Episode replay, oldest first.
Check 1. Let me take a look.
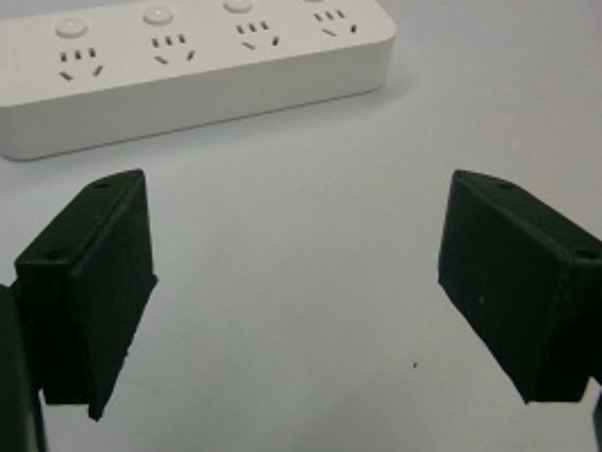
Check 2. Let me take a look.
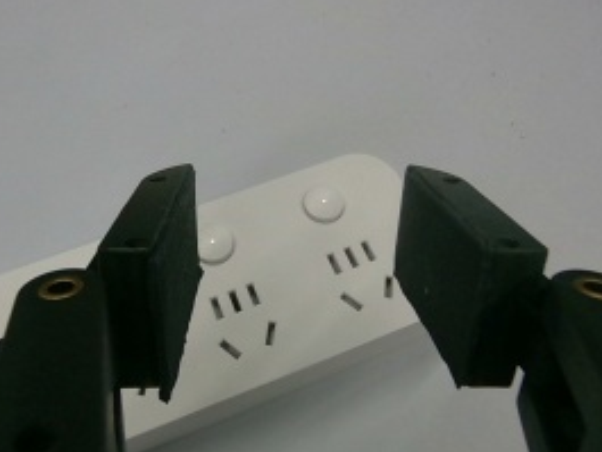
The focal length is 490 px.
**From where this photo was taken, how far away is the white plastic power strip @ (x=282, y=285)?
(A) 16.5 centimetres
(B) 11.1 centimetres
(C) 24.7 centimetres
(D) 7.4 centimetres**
(A)

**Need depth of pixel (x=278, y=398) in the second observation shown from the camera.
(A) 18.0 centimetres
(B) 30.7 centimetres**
(A)

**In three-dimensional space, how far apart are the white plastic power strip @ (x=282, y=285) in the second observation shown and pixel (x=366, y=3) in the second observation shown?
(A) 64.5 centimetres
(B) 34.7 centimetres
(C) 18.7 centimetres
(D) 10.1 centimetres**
(C)

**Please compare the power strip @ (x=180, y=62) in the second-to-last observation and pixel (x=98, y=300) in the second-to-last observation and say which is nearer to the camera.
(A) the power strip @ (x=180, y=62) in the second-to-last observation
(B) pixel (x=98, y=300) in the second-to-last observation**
(B)

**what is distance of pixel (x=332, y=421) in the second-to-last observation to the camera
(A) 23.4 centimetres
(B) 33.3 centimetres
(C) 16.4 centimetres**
(C)

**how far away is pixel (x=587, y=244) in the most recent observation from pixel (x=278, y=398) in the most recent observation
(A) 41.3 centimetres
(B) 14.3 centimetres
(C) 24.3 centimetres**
(B)

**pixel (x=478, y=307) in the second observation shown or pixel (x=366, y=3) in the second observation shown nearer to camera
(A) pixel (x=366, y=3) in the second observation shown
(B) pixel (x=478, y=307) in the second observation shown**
(B)

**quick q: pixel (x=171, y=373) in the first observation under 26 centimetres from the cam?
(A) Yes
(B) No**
(A)

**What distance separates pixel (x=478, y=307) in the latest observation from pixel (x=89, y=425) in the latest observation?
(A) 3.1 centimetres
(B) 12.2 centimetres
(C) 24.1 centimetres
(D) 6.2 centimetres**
(D)

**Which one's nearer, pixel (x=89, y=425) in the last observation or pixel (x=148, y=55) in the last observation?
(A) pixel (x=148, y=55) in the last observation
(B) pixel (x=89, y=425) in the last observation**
(B)

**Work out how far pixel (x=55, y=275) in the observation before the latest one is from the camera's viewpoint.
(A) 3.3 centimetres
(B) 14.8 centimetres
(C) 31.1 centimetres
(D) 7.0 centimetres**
(D)

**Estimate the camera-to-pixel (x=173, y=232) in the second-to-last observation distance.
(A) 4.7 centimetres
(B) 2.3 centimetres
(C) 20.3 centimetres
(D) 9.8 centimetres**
(C)

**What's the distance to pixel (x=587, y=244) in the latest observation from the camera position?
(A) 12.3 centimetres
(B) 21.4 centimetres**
(B)

